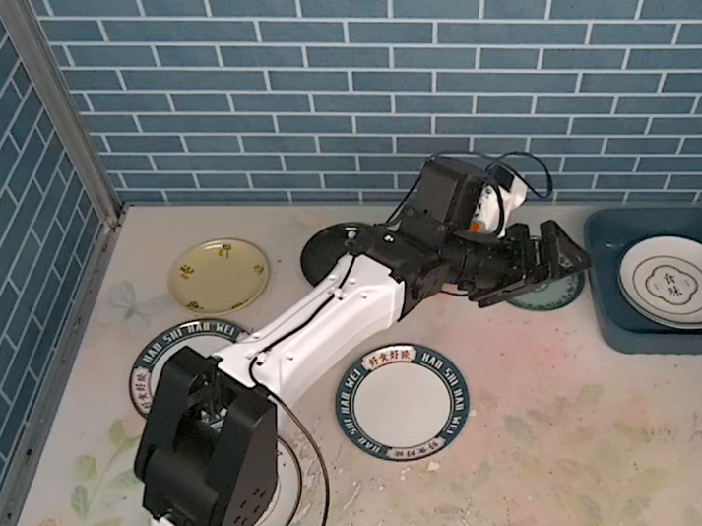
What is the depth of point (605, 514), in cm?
90.1
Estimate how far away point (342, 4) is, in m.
1.003
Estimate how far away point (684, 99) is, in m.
1.120
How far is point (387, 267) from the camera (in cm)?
65.2
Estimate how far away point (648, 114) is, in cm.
114.6
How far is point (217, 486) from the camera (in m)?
0.517
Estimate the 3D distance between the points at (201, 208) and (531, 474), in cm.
73.5
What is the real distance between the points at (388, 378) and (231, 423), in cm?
52.6
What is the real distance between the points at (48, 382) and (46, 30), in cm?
51.3
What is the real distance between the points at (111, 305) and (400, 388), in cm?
47.5
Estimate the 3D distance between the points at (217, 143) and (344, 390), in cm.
47.5
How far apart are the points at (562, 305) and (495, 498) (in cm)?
32.0
